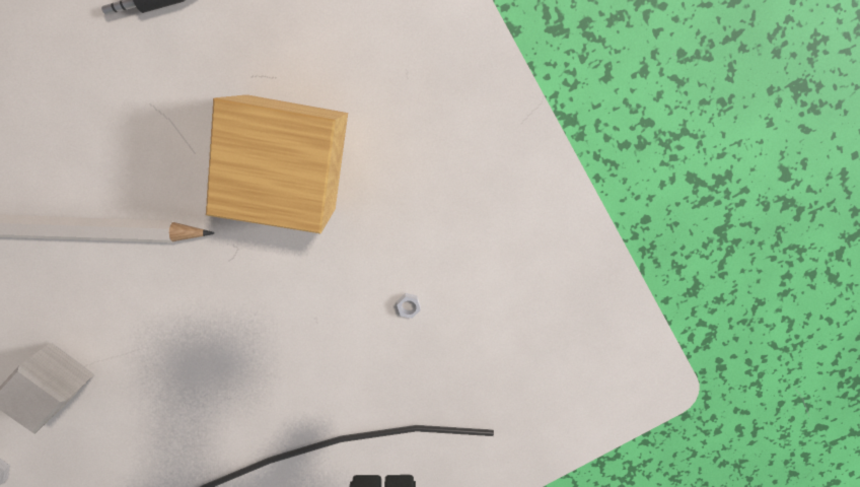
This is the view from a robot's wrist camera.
**From the tips of the fingers, how far forward along the approach axis is the block seen at column 274, row 162? Report lengths in m.**
Estimated 0.077 m.

**How close are the fingertips to the nut seen at column 412, row 311, distance-wise? Report lengths in m.**
I estimate 0.115 m.

**In the wrist camera image, what side-to-side and up-down translation aligns the tool tip with the block seen at column 274, row 162? Report lengths in m.**
0.042 m left and 0.071 m up to line up with the block seen at column 274, row 162.

**Is the block seen at column 42, row 387 positioned less than 0.1 m from the arm's fingertips?**
No

**For a straight-on approach to pixel column 580, row 115, what lateral and vertical repositioning does the gripper need first? Report lengths in m.**
Go 0.078 m right and 0.083 m up.

**How far is pixel column 832, row 327 beyond where the jaws currently end, along the gripper axis? Report lengths in m.**
0.123 m more.

**Does pixel column 832, row 327 appear on the left or right relative to the tool tip?**
The answer is right.

